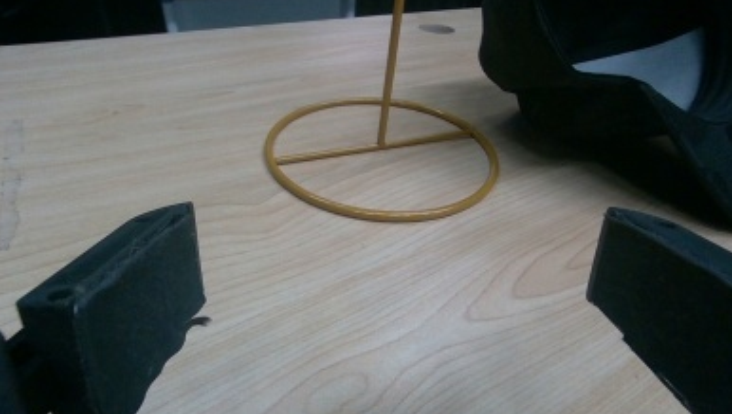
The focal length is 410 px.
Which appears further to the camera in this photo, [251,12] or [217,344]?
[251,12]

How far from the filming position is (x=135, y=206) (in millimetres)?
221

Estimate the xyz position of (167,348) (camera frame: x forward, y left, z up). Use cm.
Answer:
(7.7, 3.8, -2.7)

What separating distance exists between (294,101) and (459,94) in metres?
0.15

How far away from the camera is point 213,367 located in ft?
0.49

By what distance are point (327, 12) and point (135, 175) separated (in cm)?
175.8

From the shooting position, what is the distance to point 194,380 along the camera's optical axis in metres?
0.15

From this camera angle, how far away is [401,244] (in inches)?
8.42

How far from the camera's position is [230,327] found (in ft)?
0.54

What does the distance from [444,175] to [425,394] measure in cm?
15.1

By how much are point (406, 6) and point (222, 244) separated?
2.46m

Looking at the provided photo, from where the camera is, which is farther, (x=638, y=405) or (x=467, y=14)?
(x=467, y=14)

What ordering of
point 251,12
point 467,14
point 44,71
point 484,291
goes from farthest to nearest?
point 251,12 > point 467,14 > point 44,71 > point 484,291

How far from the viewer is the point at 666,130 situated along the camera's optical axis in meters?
0.22

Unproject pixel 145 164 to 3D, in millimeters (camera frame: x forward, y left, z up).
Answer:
(255, 140, 27)

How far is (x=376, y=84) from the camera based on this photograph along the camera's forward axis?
39.1 centimetres

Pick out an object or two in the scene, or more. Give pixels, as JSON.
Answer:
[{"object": "cap", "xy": [619, 73]}]

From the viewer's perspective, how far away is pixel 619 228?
0.283ft
